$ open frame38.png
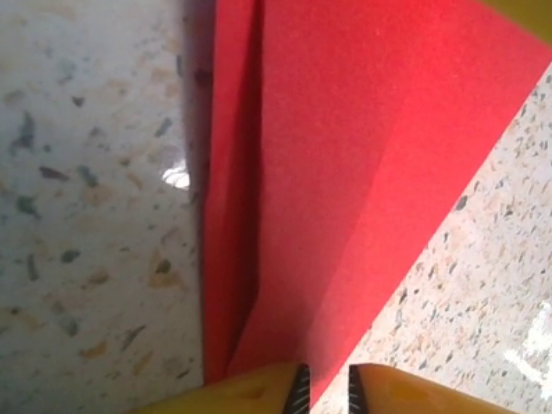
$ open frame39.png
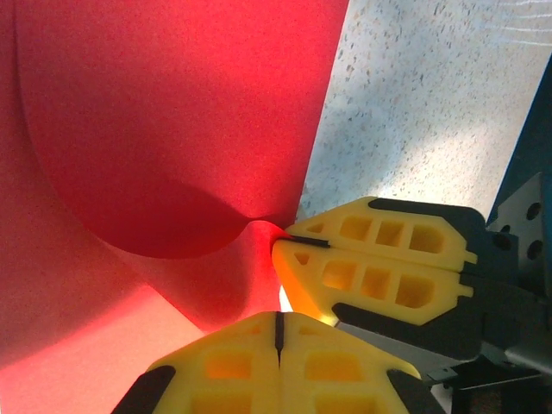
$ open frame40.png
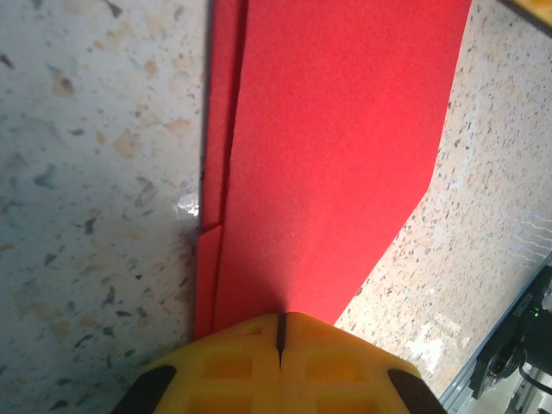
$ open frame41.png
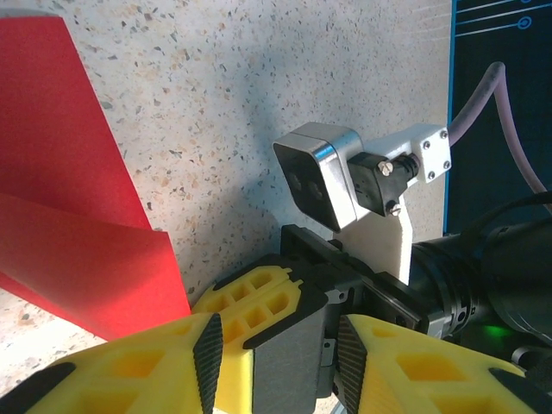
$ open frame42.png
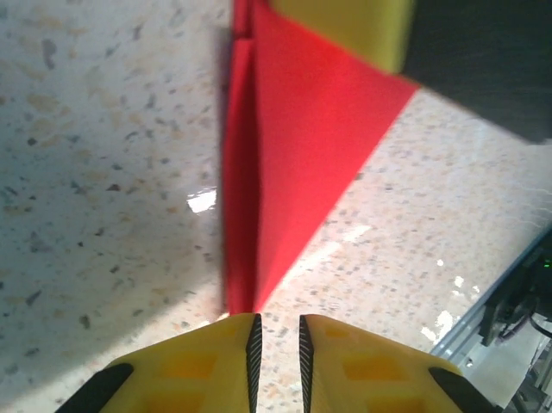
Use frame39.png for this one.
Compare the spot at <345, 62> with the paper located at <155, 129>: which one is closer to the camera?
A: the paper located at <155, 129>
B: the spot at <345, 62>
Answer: A
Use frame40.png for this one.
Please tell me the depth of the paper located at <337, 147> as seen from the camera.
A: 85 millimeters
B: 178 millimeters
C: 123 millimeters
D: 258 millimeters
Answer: A
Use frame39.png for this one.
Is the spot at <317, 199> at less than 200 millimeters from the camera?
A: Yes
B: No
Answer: A
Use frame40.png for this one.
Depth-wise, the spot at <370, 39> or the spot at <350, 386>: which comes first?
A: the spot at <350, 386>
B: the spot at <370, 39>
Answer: A
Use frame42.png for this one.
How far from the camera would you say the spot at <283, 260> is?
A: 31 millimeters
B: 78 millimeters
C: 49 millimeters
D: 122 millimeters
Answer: D
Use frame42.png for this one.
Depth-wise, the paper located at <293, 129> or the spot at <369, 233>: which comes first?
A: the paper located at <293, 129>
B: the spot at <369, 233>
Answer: A
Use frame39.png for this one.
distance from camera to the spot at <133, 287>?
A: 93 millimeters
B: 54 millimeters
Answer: A
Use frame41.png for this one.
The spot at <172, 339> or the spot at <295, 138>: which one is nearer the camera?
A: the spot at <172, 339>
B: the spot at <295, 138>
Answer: A
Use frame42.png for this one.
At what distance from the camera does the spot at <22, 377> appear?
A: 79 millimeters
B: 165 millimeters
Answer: A
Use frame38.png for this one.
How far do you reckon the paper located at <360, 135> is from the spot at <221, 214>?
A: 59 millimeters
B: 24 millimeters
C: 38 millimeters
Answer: B
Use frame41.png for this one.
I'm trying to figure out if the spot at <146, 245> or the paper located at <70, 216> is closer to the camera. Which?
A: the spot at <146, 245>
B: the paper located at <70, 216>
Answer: B
